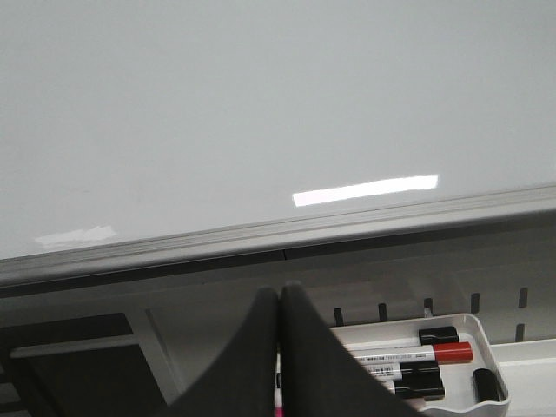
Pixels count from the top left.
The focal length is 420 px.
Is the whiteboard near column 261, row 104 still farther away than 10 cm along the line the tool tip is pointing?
Yes.
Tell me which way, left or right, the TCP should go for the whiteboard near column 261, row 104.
Left.
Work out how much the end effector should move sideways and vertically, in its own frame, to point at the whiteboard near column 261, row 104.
Left: 1.2 cm and up: 2.7 cm.
